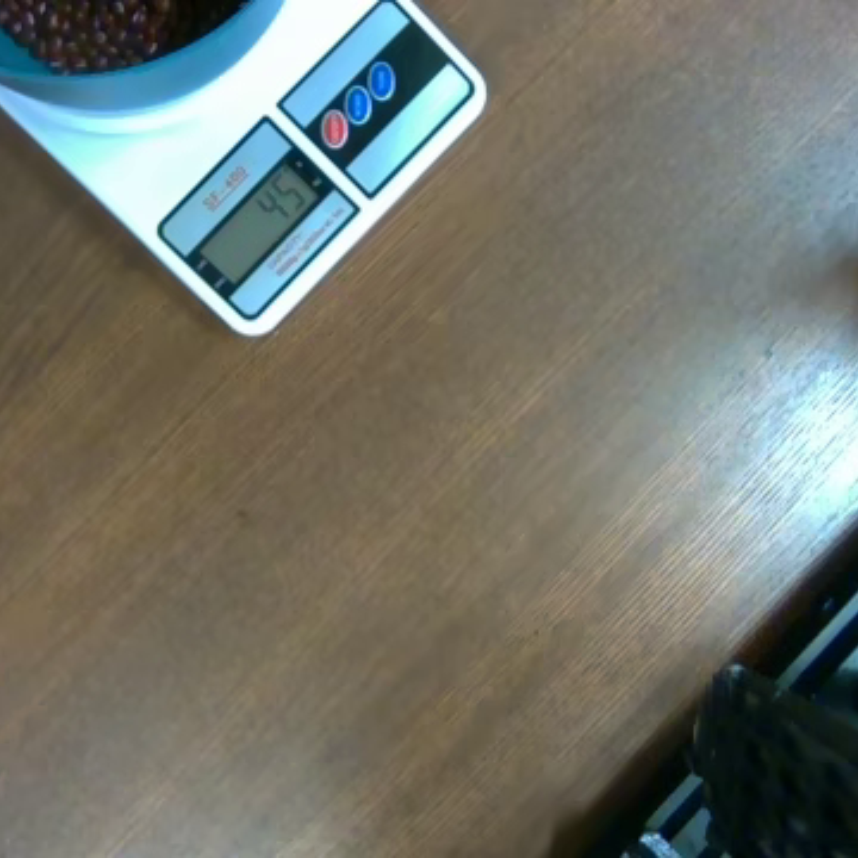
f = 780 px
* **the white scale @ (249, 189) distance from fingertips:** 0.270 m.
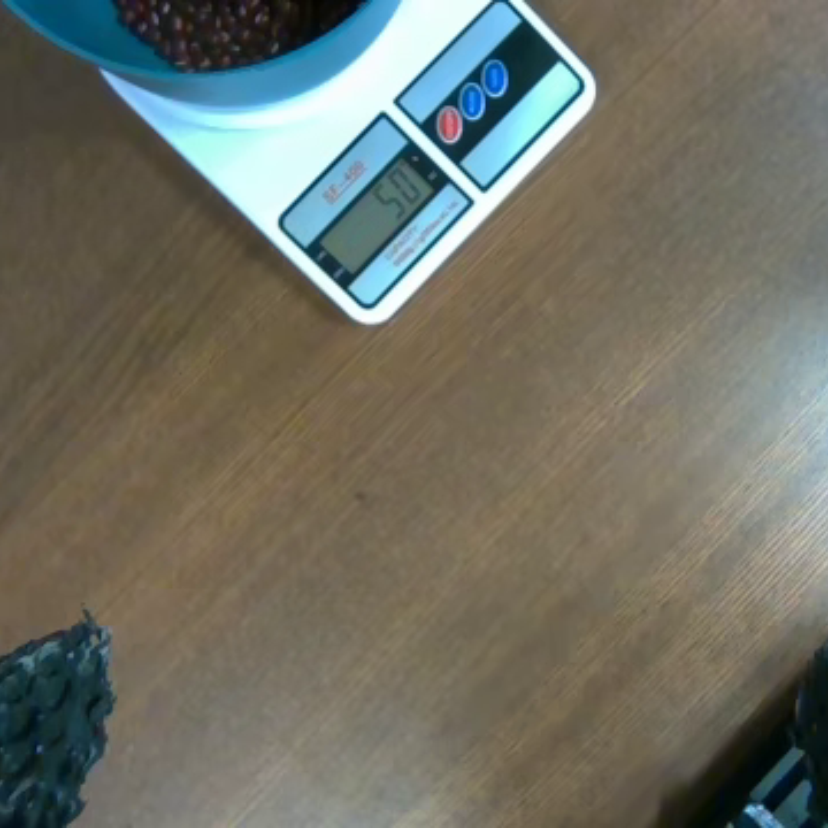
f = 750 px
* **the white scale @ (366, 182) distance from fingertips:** 0.270 m.
